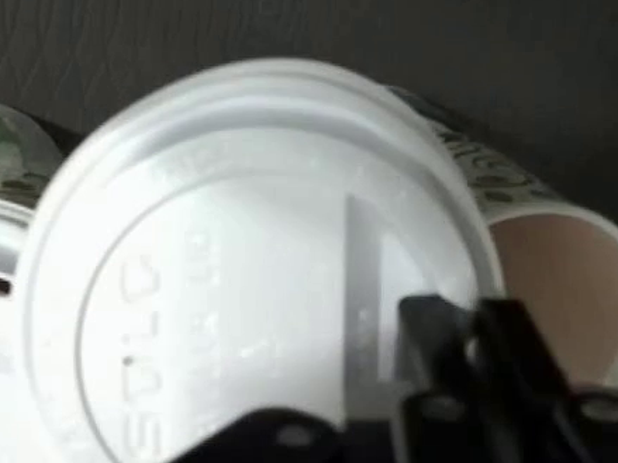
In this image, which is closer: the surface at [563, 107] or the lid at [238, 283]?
The lid at [238, 283]

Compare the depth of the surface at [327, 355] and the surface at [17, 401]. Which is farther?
The surface at [17, 401]

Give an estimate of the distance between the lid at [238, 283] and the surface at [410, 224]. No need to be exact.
3 cm

